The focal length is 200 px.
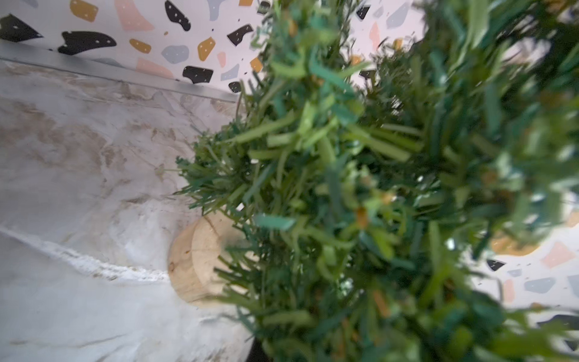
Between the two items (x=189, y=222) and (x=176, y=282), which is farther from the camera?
(x=189, y=222)

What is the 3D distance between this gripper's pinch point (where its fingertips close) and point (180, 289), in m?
0.153

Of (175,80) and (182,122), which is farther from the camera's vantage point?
(175,80)

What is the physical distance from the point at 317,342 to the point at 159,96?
0.335 meters

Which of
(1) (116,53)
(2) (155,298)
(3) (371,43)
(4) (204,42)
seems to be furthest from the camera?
(3) (371,43)

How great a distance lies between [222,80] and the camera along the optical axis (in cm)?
40.6

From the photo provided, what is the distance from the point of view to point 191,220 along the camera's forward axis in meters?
0.247

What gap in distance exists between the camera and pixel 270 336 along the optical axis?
0.065m

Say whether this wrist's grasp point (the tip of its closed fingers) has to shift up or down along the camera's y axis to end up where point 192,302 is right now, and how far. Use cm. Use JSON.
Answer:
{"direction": "down", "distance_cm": 5.8}

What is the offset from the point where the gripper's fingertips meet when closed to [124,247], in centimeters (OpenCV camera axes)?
(-15.0, 0.1, 9.3)

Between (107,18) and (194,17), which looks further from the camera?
(194,17)

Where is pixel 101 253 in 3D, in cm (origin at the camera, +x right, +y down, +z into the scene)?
(-15.9, 5.3, 17.5)

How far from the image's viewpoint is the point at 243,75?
42.3 centimetres

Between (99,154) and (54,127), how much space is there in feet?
0.121

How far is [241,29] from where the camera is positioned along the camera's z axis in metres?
0.328

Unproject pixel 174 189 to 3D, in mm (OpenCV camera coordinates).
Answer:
(-136, 2, 246)

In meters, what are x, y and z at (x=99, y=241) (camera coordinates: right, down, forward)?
(-0.163, 0.043, 0.177)

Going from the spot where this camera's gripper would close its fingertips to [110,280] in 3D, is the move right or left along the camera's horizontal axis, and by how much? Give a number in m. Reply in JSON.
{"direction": "left", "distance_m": 0.150}

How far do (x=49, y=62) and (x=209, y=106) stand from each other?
181mm

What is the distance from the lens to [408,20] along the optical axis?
0.355m

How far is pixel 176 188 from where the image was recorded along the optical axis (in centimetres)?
24.9

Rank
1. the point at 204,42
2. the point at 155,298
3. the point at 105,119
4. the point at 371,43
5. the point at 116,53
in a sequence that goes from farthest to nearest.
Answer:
the point at 371,43 > the point at 204,42 > the point at 116,53 > the point at 105,119 > the point at 155,298

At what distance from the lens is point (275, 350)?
0.060m

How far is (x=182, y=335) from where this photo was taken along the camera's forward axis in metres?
0.195

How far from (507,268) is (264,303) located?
504mm

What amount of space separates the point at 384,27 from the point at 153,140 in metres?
0.427

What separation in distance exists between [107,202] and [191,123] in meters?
0.156
